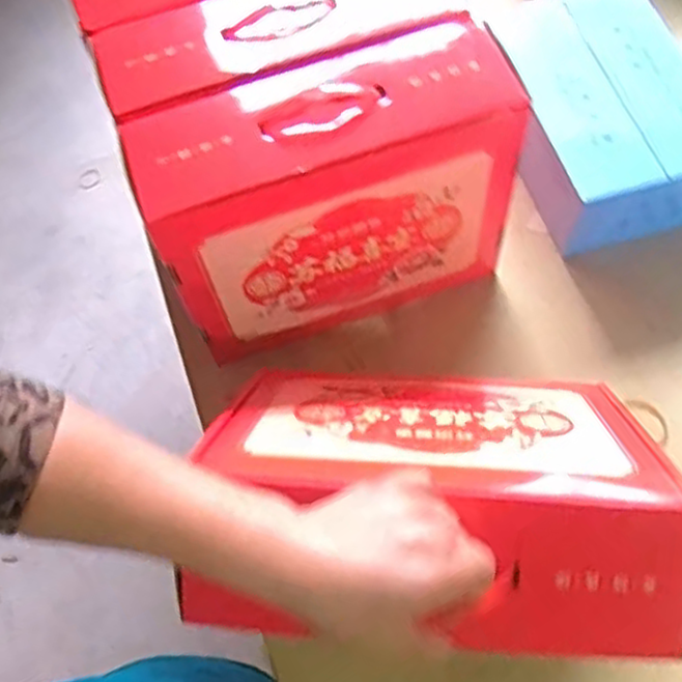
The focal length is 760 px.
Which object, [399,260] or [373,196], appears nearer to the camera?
[373,196]

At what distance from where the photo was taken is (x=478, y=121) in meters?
0.640

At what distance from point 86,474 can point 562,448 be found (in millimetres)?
336

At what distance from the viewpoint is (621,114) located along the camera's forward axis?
33.10 inches

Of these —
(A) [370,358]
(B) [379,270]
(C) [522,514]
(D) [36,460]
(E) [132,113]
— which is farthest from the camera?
(A) [370,358]

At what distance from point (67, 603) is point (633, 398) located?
1.125 meters

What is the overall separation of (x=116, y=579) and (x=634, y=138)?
1.192 m

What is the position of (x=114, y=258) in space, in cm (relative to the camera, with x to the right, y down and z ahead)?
(-51.1, -18.7, 172.4)

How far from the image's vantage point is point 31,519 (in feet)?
1.279

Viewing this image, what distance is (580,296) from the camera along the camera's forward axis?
0.879 metres

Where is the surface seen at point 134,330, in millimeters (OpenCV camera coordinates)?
(-467, -25, 1727)

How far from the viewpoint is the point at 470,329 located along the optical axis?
2.805 feet

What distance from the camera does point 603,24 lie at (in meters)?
0.892

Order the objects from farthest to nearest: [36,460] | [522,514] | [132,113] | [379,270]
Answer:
[379,270] > [132,113] > [522,514] > [36,460]

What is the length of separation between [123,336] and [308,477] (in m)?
1.320

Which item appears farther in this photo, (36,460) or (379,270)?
(379,270)

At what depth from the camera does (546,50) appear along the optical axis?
894mm

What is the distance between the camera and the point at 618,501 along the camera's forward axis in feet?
1.581

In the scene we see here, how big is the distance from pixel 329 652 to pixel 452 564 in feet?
1.037

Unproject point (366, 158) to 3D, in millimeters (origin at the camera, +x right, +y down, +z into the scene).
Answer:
(22, -154, 633)

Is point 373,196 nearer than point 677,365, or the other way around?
point 373,196

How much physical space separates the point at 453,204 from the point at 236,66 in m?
0.235

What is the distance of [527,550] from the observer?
48.2 cm
